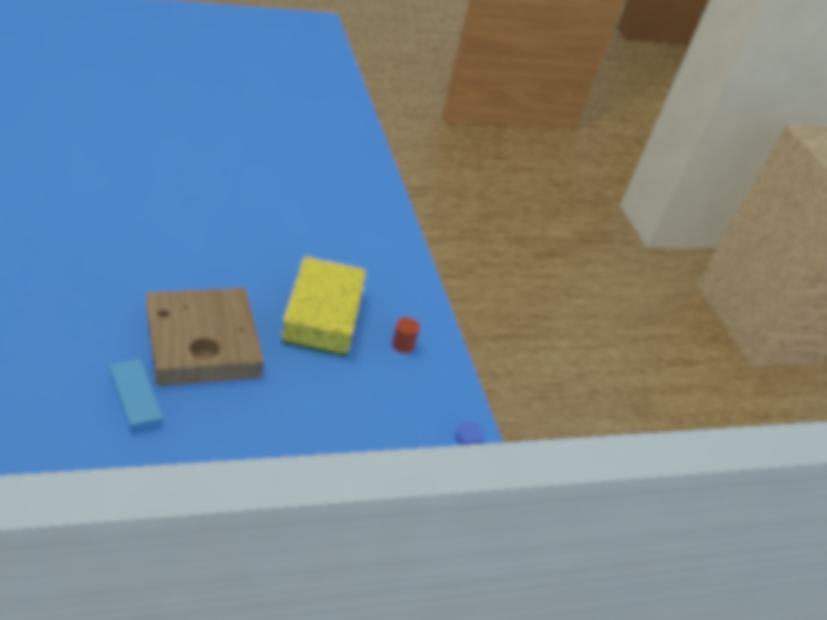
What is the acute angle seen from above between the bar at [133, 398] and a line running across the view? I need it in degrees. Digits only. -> 63
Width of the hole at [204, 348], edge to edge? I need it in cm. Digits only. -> 3.0
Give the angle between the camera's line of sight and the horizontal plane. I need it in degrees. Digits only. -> 40
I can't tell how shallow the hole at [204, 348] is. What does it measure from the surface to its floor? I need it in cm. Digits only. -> 1.9
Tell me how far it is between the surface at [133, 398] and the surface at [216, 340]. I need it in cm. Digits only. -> 10.5
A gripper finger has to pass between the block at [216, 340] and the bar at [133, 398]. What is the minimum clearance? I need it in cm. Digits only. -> 0.8
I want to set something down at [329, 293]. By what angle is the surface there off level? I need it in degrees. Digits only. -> 0
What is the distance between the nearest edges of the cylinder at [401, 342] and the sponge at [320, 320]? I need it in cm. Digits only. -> 4.3
